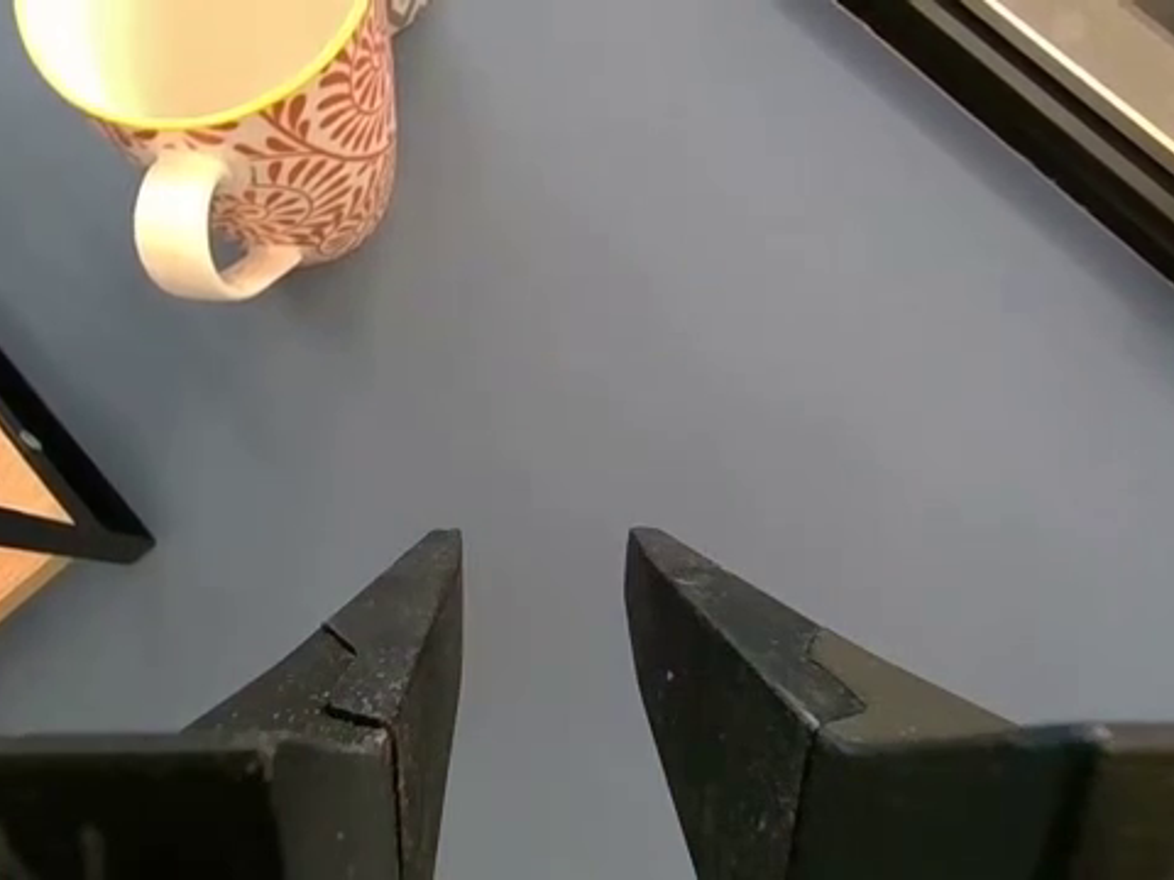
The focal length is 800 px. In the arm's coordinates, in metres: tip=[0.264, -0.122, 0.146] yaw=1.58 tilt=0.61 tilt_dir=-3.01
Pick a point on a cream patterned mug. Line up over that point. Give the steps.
Cream patterned mug: at (231, 111)
Going straight down, the gripper lands at: (561, 614)
Gap right in the image: about -0.072 m
Gap up in the image: about 0.106 m
Image right, in the arm's axes = (cos(yaw), sin(yaw)) = (cos(1.58), sin(1.58)) = (-0.009, 1.000)
Image up, in the arm's axes = (-sin(yaw), cos(yaw)) = (-1.000, -0.009)
Move = gap right * image right + gap up * image up = -0.072 * (-0.009, 1.000) + 0.106 * (-1.000, -0.009) = (-0.105, -0.073) m
Goal = tip + move = (0.264, -0.122) + (-0.105, -0.073) = (0.159, -0.195) m
Length of the move = sqrt((-0.105)^2 + (-0.073)^2) = 0.128 m
Lined up before moving (within 0.02 m)? 0.128 >= 0.02, so no
